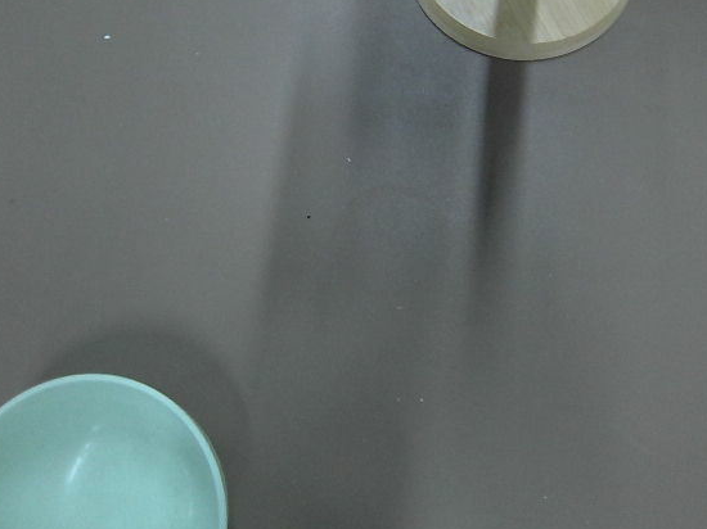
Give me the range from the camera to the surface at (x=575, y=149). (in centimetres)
About 36.0 centimetres.

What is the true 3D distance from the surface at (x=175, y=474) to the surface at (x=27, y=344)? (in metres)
About 0.118 metres.

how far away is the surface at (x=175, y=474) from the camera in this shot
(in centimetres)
About 33.1 centimetres.

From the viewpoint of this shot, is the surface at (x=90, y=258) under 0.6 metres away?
Yep.

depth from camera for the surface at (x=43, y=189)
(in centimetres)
About 37.4 centimetres.

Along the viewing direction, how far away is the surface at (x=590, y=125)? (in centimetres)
About 36.2 centimetres.

